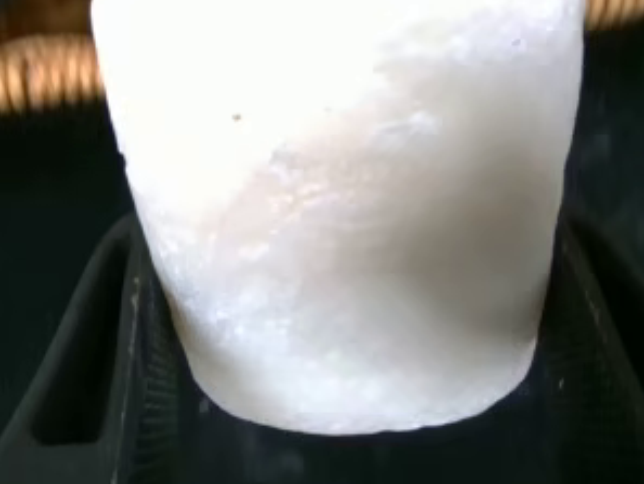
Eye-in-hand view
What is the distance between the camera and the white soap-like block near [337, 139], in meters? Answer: ~0.090 m.
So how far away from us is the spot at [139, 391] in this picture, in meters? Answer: ~0.093 m.
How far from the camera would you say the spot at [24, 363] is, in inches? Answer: ~8.2 in.
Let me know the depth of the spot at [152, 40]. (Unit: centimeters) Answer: ~8.5 cm.
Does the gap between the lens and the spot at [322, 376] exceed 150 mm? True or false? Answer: False.
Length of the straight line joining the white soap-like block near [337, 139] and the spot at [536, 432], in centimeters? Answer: ~17.3 cm.
